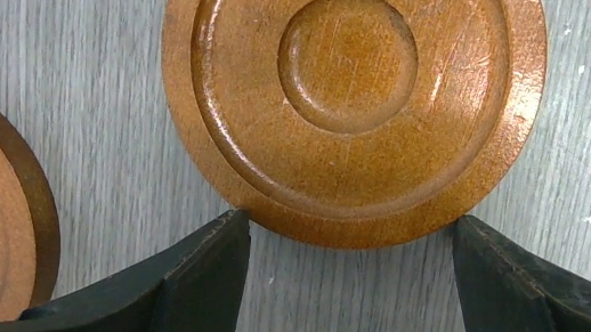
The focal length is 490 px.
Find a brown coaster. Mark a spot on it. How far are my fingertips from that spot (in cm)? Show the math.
Where the fingertips would meet: pixel (349, 223), depth ≈ 14.9 cm
Brown coaster: pixel (356, 26), depth ≈ 13.9 cm
Ahead = object depth − fingertip depth = 13.9 − 14.9 = -1.0 cm
Right of the fingertips ≈ 0.2 cm
Down from the fingertips ≈ -5.6 cm
Total distance = √(ahead² + right² + down²) = √((-1.0)² + 0.2² + (-5.6)²) = 5.7 cm
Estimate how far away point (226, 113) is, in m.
0.14
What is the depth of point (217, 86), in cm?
14.3
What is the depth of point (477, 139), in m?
0.14
